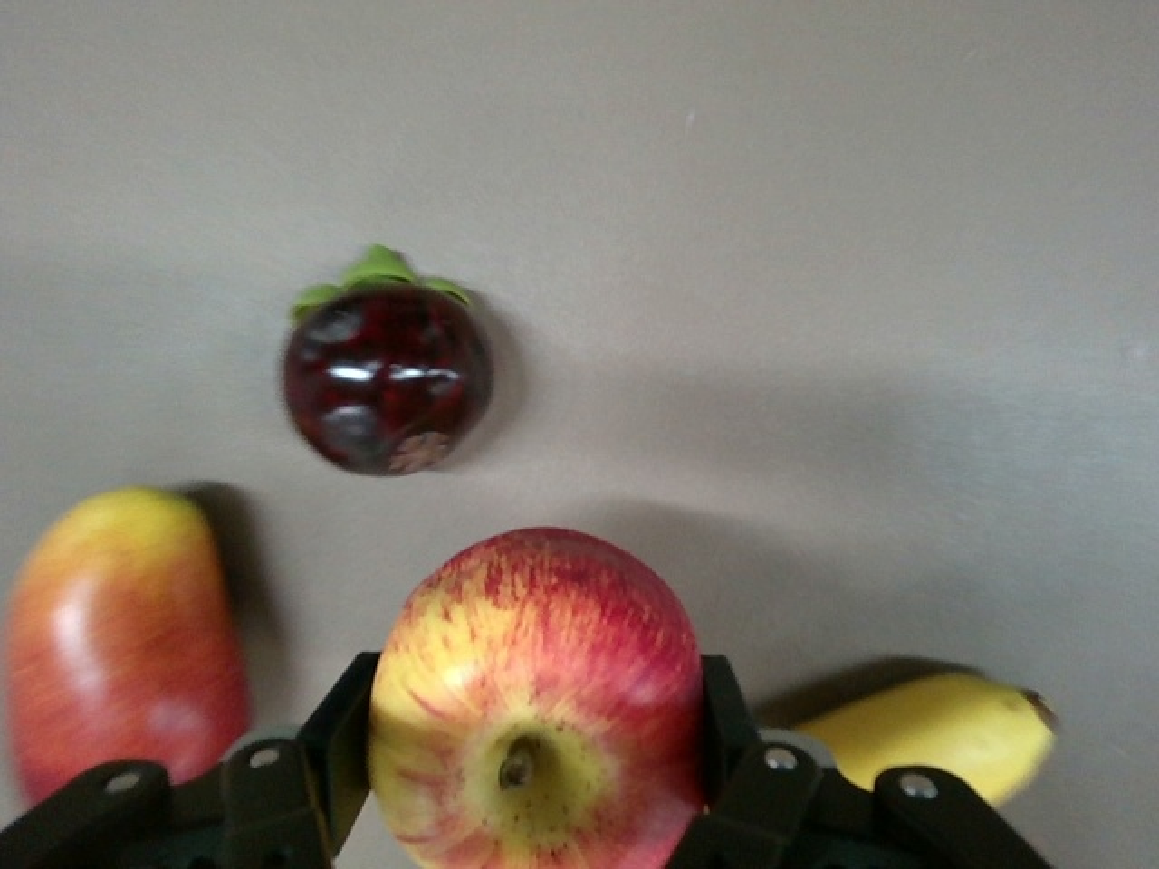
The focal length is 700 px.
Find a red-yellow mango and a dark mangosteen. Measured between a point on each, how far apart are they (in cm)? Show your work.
Red-yellow mango: pixel (120, 638), depth ≈ 20.1 cm
Dark mangosteen: pixel (384, 379), depth ≈ 19.0 cm
Offset across the image ≈ 10.9 cm
Depth offset = 20.1 − 19.0 = 1.1 cm
Distance = √(offset across the image² + depth offset²) = √(10.9² + 1.1²) = 11.0 cm
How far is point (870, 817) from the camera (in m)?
0.105
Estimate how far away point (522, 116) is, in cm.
23.0
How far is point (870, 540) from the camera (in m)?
0.236
